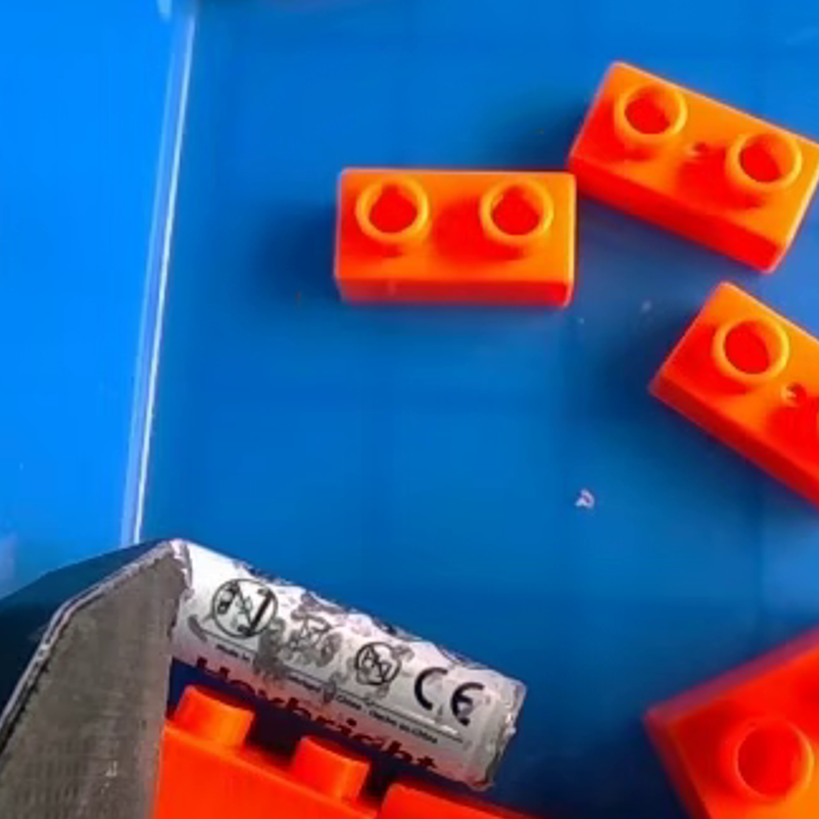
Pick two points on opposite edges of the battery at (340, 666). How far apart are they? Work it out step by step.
Real size ≈ 1.3 cm
Edges: (318, 718), (363, 614)
Size in pixels = √((363 − 318)² + (718 − 614)²) = 113 px
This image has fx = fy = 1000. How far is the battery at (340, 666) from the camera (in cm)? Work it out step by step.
Depth = focal length × real size ÷ size in pixels = 1000 × 1.3 ÷ 113 = 11.5 cm
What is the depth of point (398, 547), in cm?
12.6
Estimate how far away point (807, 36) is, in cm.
13.8
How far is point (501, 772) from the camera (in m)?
0.121
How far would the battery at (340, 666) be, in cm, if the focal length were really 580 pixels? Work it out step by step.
Depth = focal length × real size ÷ size in pixels = 580 × 1.3 ÷ 113 = 6.7 cm
